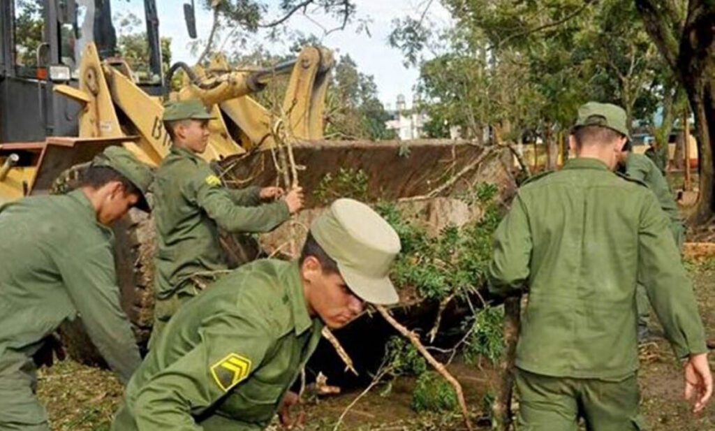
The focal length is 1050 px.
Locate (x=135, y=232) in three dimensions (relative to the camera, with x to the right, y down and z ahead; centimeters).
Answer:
(-133, 10, 634)

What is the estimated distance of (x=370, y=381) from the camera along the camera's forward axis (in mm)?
6707

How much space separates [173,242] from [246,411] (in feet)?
10.3

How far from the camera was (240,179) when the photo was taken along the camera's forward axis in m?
6.46

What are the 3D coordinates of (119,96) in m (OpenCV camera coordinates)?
(-1.81, -0.91, 8.02)

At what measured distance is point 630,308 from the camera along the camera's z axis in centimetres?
394

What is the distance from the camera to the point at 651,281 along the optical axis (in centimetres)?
388

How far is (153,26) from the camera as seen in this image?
9297 millimetres

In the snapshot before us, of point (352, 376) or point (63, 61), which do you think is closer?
point (352, 376)

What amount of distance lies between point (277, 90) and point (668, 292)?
4714 mm

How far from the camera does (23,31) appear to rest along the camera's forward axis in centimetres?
836

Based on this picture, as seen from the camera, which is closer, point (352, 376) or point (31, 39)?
point (352, 376)

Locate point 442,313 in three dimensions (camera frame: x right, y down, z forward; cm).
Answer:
(49, 56, 603)

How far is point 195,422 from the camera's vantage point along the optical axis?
250 cm

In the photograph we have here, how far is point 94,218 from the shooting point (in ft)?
12.0

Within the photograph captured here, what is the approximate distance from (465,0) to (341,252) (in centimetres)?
1301

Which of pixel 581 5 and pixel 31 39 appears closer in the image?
pixel 31 39

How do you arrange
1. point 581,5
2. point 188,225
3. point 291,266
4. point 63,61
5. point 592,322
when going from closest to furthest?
point 291,266
point 592,322
point 188,225
point 63,61
point 581,5

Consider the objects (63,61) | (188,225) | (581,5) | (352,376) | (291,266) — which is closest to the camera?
(291,266)

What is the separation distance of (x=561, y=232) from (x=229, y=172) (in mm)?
2951

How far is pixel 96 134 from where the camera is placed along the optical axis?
7988 millimetres

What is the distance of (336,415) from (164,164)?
1.72 metres

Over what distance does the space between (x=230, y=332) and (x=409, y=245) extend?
3.49 meters
